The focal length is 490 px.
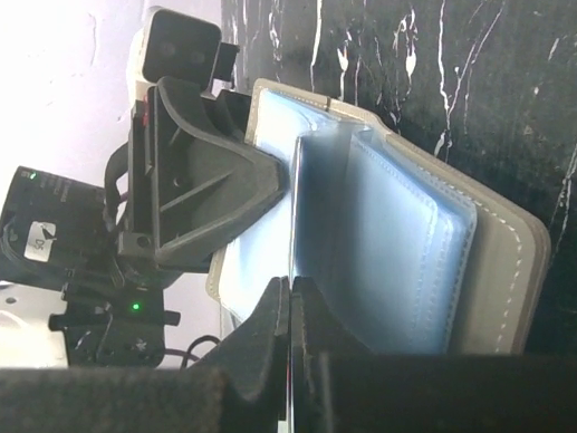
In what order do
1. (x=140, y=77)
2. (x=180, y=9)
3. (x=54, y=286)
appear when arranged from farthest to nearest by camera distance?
(x=180, y=9)
(x=54, y=286)
(x=140, y=77)

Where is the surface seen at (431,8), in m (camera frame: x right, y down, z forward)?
(0.039, -0.057, 0.133)

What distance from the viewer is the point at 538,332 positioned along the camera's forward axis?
0.329 ft

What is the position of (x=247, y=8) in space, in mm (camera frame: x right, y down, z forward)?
(-33, -166, 389)

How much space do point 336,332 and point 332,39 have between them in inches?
5.92

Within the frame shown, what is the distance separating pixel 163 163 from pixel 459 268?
0.17 m

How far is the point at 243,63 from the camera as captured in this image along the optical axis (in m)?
0.42

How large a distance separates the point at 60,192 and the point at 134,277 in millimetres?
72

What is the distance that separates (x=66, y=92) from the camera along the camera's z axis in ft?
1.90

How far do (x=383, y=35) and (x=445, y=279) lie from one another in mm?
95

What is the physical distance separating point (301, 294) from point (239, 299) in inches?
3.75

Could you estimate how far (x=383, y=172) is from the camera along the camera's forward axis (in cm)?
12.5

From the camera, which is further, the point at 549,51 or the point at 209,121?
the point at 209,121

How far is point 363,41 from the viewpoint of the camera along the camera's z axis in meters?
0.18

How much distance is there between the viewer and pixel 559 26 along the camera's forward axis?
90mm

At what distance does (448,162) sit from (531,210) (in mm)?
33

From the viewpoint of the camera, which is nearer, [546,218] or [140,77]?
[546,218]

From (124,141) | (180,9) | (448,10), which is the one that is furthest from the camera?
(124,141)

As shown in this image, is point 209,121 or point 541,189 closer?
point 541,189

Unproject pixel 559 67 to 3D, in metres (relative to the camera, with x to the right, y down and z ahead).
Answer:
(0.052, -0.028, 0.091)

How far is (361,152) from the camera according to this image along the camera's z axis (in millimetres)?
136

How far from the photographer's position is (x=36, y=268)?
0.30 meters

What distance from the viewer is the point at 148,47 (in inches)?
10.85
